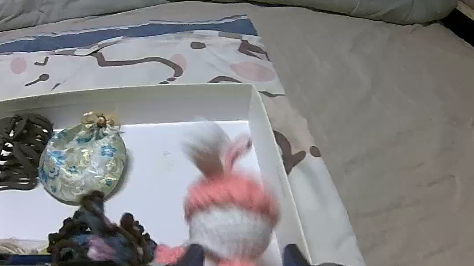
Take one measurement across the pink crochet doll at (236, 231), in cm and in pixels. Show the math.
True span ≈ 3.4 cm
Edges: (189, 231), (272, 231)
Apparent span = 272 - 189 = 83 px
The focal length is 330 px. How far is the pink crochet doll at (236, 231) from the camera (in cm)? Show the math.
Depth = focal length * true span / apparent span = 330 * 3.4 / 83 = 13.5 cm
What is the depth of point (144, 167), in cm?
31.2
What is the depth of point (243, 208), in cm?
13.0
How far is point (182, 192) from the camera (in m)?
0.299
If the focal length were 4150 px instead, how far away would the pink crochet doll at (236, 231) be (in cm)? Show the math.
Depth = focal length * true span / apparent span = 4150 * 3.4 / 83 = 170.0 cm
